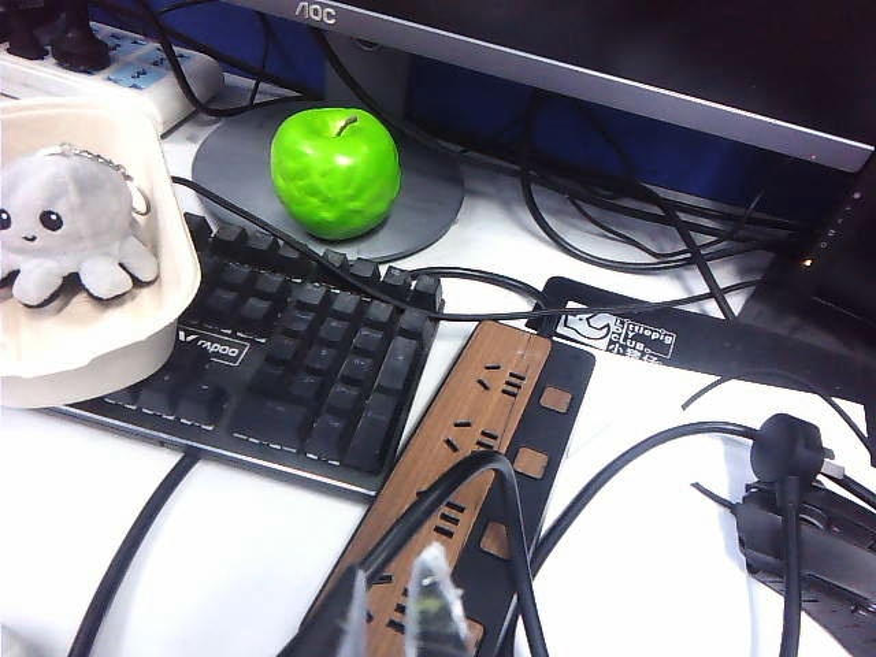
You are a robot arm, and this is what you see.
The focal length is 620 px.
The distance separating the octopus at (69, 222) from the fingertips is 26.4 cm.
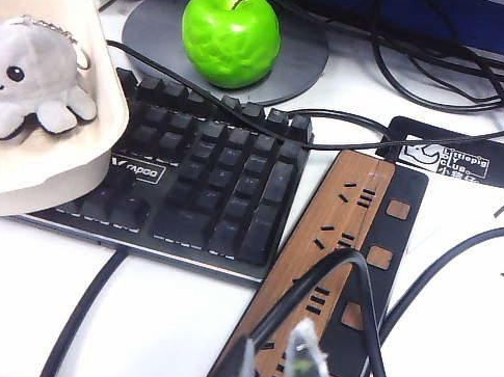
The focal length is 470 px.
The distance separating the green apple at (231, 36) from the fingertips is 30.1 cm.
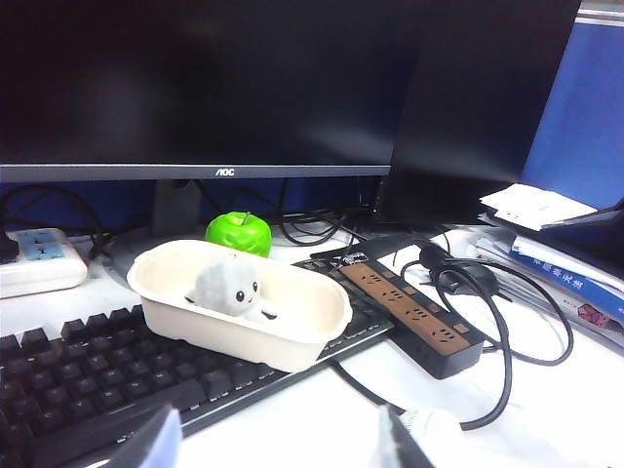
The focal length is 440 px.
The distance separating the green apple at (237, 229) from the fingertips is 43.5 cm.
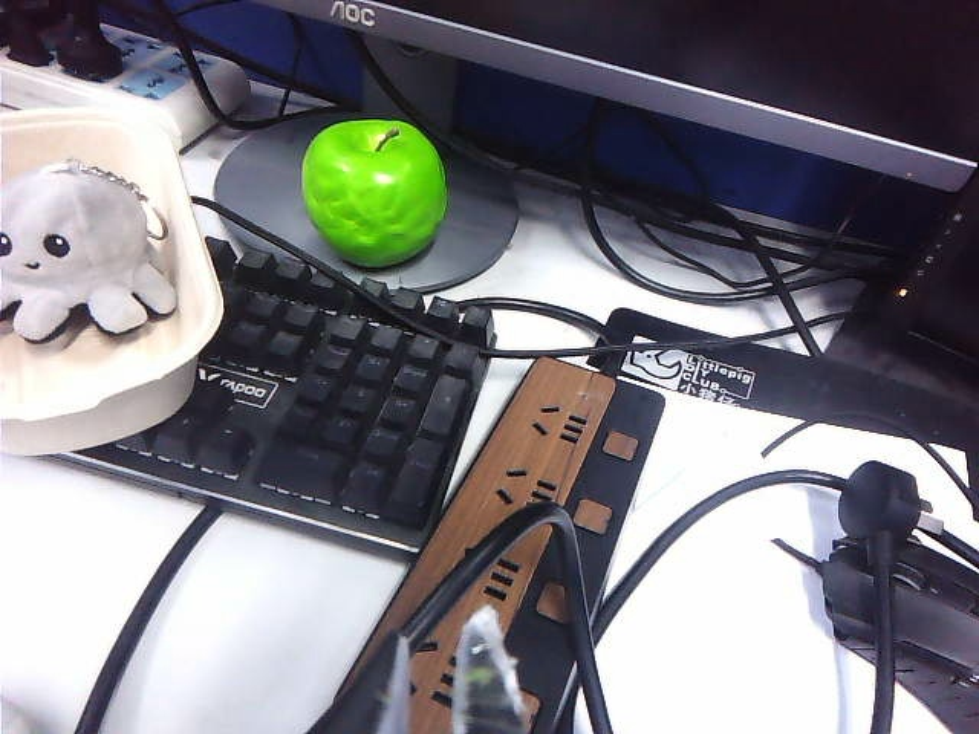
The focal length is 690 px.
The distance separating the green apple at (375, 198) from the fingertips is 30.0 cm.
